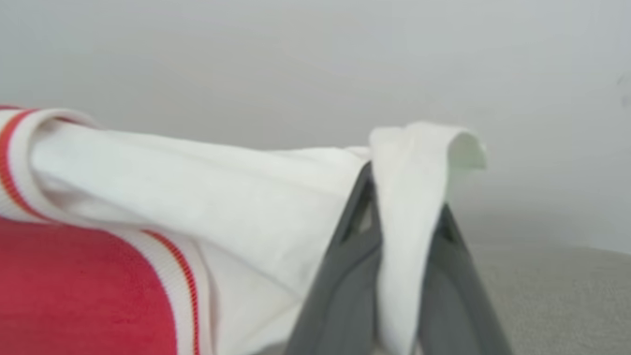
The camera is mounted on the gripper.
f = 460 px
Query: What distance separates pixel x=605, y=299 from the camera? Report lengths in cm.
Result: 39.1
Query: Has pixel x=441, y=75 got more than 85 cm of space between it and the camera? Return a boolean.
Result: False
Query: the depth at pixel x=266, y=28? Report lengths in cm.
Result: 50.3
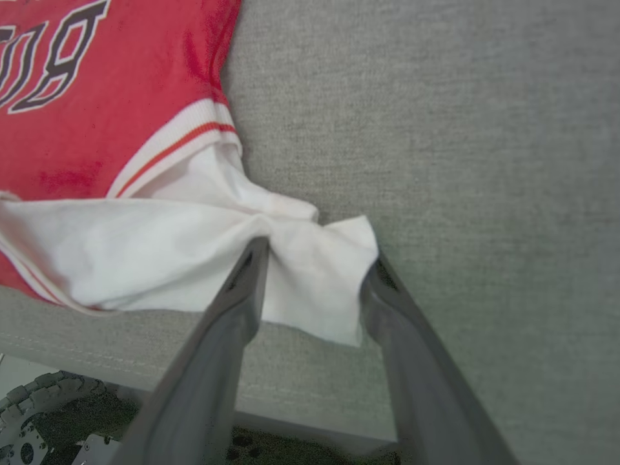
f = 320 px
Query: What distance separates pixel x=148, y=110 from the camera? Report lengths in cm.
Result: 12.9
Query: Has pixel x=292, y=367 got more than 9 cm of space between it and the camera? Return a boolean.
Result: True
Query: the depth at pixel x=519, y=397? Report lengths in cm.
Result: 10.0
